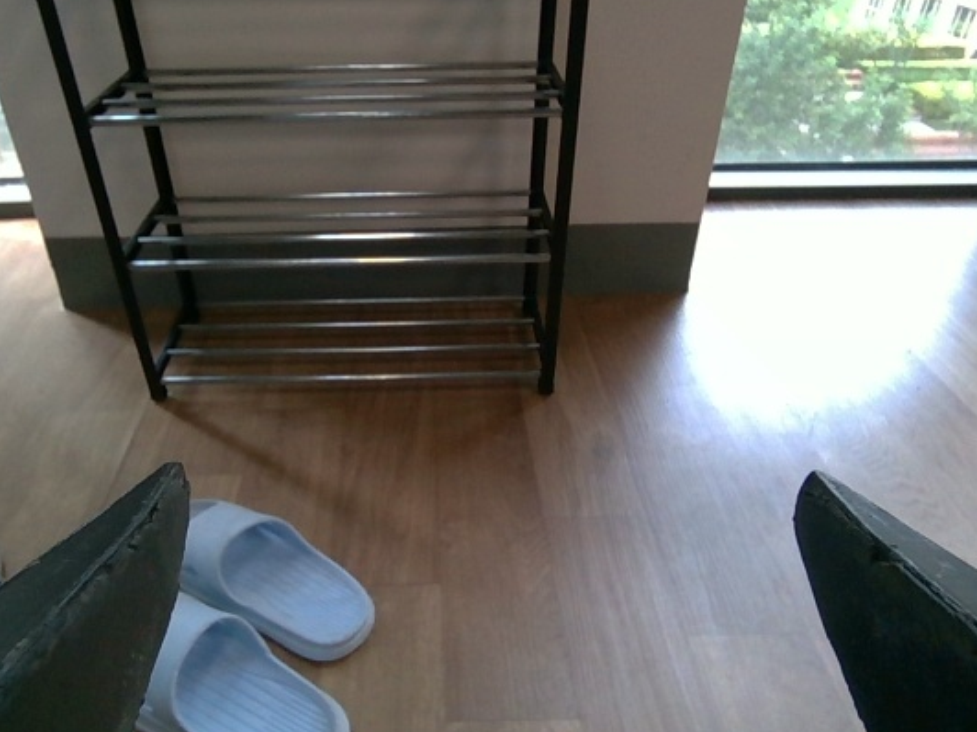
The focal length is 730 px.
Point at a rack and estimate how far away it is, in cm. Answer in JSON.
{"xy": [353, 334], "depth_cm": 102.6}
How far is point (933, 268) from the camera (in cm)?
117.7
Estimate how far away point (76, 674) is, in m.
0.072
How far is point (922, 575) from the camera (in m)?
0.076
